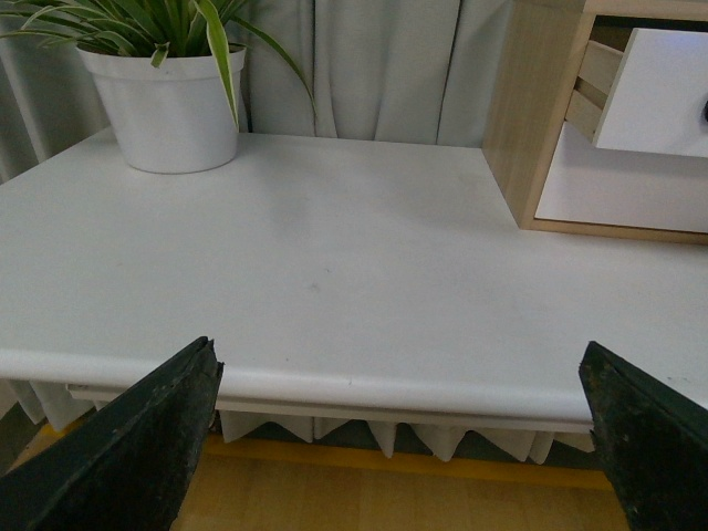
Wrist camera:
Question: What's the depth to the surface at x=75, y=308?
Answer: 330 mm.

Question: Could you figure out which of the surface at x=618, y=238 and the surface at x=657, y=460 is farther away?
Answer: The surface at x=618, y=238.

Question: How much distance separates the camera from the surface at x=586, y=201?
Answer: 438 mm.

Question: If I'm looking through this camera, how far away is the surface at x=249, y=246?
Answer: 415 mm.

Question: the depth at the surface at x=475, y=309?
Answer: 355 mm.

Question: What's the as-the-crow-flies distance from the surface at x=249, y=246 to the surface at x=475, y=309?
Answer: 212 mm.

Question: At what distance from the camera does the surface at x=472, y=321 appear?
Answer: 343 mm.

